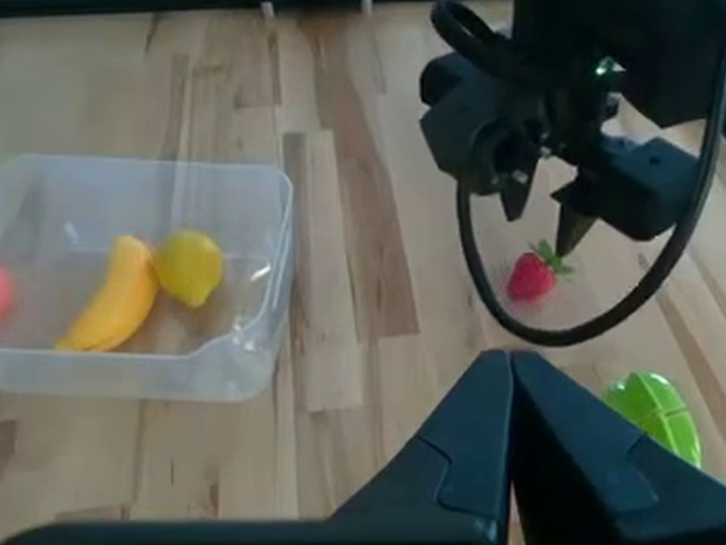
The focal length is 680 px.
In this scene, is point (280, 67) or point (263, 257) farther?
point (280, 67)

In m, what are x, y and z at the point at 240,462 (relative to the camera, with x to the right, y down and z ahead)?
(-0.070, 0.112, 0.412)

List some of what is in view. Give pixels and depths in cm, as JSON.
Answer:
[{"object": "strawberry", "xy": [537, 276], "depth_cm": 47.2}]

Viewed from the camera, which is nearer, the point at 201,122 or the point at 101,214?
the point at 101,214

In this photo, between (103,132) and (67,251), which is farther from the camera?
(103,132)

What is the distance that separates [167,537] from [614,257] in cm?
51.4

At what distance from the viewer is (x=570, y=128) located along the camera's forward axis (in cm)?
34.6

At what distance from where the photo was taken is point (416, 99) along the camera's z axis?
637mm

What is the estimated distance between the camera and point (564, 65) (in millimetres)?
324

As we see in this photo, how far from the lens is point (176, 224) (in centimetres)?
50.2

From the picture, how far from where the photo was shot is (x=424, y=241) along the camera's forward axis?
0.522 m

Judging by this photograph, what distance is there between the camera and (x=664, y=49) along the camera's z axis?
0.275 meters

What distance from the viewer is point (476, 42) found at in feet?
1.141

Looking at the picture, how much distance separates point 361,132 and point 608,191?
29.4 cm

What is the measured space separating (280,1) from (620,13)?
0.502 m

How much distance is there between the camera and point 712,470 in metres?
0.397

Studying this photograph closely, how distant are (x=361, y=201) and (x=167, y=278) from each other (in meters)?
0.162

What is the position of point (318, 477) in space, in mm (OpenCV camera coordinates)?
(-25, 120, 405)
